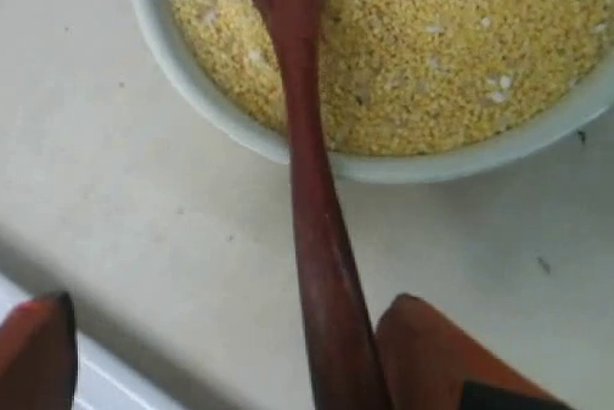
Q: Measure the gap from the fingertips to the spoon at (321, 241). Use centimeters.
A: 2.6 cm
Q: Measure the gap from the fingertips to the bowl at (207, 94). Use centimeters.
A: 5.5 cm
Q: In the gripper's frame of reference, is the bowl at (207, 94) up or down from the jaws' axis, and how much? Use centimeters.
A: up: 4.1 cm
